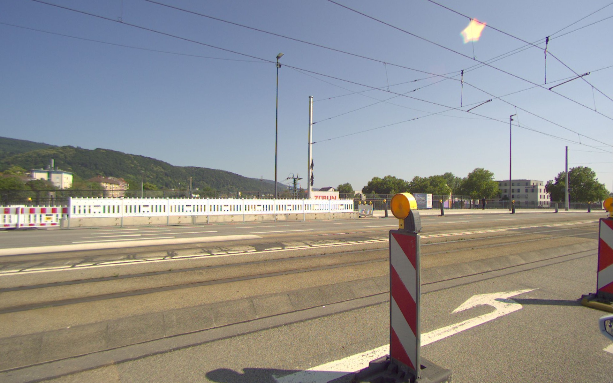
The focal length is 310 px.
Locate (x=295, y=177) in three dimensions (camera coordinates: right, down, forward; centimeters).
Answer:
(-223, -252, 5207)

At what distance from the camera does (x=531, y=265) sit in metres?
6.66

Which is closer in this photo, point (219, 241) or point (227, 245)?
point (227, 245)

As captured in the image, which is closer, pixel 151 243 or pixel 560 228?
pixel 151 243

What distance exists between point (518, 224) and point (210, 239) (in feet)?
42.9

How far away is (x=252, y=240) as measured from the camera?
873 centimetres

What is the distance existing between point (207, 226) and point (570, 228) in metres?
15.7

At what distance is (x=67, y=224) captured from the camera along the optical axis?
49.1 feet

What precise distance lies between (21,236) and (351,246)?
37.5 feet

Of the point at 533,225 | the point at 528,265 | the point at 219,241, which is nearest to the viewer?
the point at 528,265

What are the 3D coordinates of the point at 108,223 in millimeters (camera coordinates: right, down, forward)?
(-10115, 1445, 15852)

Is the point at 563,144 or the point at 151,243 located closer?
the point at 151,243

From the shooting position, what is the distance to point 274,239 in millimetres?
9023

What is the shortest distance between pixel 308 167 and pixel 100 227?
15571mm

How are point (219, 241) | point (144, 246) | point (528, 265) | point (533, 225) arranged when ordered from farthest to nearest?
point (533, 225) → point (219, 241) → point (144, 246) → point (528, 265)

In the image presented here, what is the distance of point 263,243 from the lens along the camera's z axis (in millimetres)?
8187

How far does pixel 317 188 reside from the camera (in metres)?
31.9

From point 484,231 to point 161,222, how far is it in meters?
15.4

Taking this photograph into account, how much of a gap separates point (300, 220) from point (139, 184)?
1025cm

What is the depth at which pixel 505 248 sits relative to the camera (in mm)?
7681

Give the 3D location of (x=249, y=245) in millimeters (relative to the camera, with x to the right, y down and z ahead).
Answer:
(-1454, 1230, 7753)

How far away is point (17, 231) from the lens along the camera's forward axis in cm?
1283

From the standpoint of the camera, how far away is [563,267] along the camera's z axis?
6562 mm
